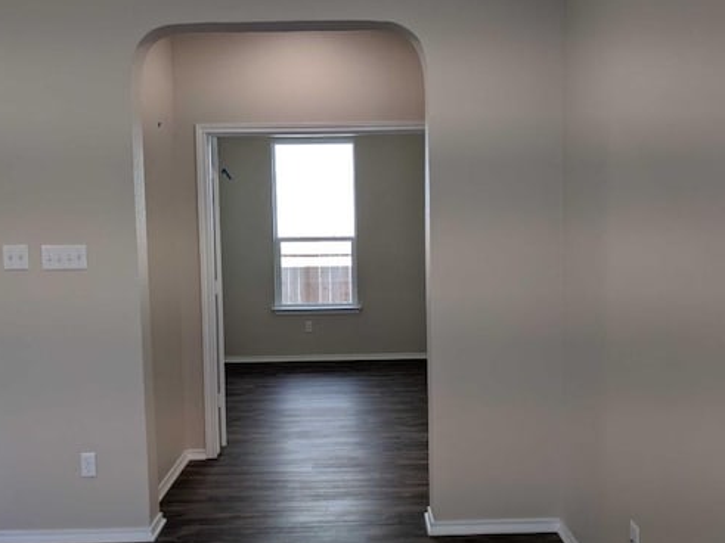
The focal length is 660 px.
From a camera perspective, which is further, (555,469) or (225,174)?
(225,174)

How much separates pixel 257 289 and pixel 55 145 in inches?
170

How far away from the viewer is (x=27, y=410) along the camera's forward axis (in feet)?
9.95

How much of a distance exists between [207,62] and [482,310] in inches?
90.6

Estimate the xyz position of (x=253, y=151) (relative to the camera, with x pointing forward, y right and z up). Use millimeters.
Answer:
(7050, -1164, 1284)

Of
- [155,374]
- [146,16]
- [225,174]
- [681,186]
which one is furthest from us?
[225,174]

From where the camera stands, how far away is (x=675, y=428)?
6.18 feet

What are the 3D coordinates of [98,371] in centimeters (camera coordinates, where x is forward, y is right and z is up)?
(302, -121, -46)

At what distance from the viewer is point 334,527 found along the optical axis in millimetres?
3171

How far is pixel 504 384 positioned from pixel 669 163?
1.40 m

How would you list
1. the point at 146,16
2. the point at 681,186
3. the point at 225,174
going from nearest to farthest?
the point at 681,186 < the point at 146,16 < the point at 225,174

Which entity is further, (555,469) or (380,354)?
(380,354)

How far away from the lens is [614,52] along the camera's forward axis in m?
2.32

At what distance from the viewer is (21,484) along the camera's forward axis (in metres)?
3.06

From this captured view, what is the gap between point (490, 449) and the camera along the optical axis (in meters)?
3.03

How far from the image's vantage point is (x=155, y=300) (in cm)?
358

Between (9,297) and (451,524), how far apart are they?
228 cm

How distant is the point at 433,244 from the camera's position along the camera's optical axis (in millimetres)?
2960

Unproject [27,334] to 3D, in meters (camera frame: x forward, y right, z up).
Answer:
(3.01, -1.52, -0.29)

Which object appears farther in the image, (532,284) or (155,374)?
(155,374)

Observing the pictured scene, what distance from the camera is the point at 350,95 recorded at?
13.2 feet

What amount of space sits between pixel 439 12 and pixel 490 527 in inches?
92.8

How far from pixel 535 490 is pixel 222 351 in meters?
2.24
